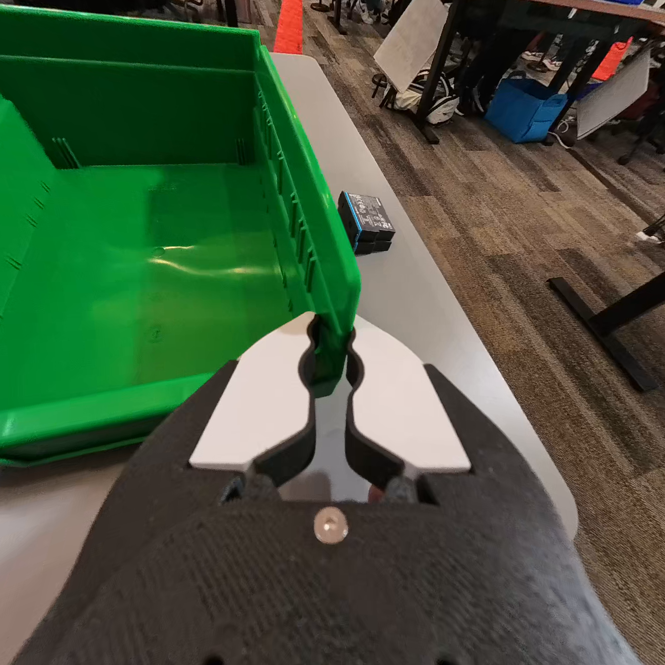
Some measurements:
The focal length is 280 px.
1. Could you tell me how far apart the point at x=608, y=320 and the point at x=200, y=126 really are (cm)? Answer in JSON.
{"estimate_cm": 152.7}
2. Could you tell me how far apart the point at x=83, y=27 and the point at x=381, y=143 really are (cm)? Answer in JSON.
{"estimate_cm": 201.6}
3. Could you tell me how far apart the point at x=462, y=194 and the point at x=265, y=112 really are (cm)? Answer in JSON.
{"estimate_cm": 176.9}
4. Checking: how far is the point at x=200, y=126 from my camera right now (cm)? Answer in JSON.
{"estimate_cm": 26.9}
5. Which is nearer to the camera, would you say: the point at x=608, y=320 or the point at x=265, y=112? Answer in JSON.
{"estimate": "point at x=265, y=112"}
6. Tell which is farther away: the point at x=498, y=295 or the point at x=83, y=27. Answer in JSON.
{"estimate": "point at x=498, y=295"}
